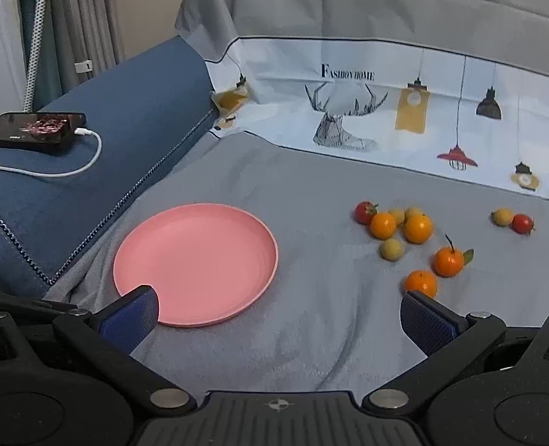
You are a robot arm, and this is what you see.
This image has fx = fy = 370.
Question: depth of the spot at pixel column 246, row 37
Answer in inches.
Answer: Approximately 27.9 inches.

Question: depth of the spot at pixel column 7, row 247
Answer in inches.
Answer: Approximately 12.4 inches.

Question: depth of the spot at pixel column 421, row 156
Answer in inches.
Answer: Approximately 24.9 inches.

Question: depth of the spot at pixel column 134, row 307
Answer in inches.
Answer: Approximately 4.5 inches.

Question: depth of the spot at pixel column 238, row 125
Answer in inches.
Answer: Approximately 28.7 inches.

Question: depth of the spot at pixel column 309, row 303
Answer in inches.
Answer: Approximately 16.1 inches.

